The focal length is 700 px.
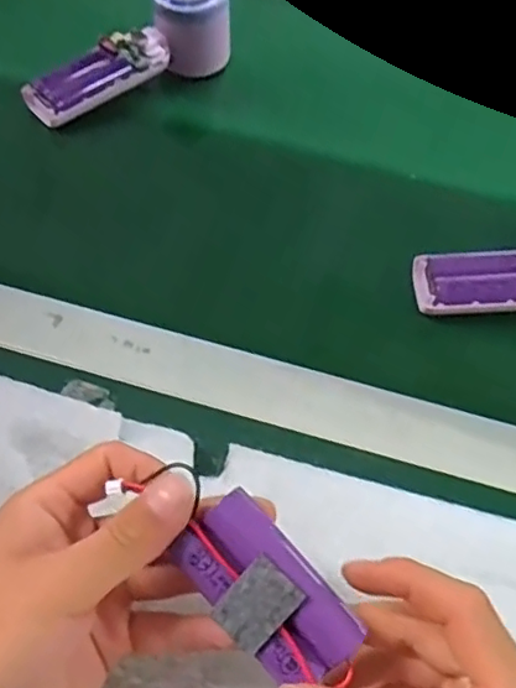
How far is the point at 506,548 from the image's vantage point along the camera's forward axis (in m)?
0.32

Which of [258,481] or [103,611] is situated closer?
[103,611]

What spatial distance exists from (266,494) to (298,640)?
4.39 inches

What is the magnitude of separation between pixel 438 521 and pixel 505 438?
8.2cm

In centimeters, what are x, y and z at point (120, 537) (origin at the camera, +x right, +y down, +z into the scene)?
(-4.5, 6.4, 22.4)

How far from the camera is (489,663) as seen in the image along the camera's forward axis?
20.3cm

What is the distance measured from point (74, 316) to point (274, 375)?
119mm

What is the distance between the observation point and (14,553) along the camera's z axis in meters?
0.23

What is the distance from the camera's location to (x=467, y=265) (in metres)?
0.43

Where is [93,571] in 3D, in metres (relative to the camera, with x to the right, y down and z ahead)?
(-0.053, 0.073, 0.219)

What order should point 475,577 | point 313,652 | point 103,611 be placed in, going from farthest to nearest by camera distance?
1. point 475,577
2. point 103,611
3. point 313,652

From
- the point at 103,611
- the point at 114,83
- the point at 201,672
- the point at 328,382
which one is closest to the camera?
the point at 103,611

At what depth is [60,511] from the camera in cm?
24.2

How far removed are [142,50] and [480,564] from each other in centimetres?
42.8

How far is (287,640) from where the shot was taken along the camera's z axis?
0.731 feet

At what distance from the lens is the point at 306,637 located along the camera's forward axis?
0.723ft

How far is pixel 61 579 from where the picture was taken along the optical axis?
21.6 cm

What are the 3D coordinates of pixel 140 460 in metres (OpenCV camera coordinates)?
(-0.044, 0.043, 0.255)

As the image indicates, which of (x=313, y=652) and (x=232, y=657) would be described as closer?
(x=313, y=652)

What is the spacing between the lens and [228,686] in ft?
0.90

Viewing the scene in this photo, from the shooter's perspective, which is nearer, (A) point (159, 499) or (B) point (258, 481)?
(A) point (159, 499)

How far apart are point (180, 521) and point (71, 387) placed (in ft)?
0.52

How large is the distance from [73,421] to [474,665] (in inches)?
8.76
